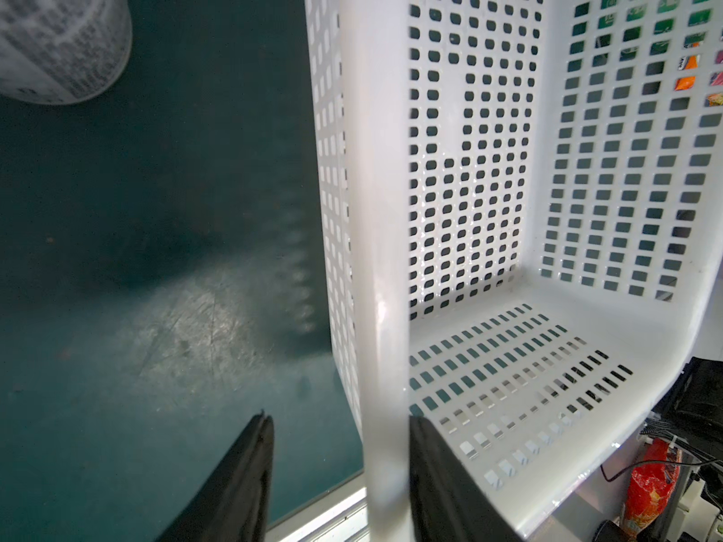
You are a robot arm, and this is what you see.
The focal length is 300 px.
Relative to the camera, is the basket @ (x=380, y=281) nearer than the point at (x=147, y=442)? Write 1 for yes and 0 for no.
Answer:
1
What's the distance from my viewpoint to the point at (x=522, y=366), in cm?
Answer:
I'd say 22.1 cm.
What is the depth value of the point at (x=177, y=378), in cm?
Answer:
The depth is 14.2 cm.
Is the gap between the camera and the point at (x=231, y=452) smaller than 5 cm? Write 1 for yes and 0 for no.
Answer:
0
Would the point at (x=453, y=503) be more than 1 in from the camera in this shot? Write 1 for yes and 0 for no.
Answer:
1
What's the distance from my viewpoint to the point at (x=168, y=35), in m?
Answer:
It's roughly 0.109 m from the lens.
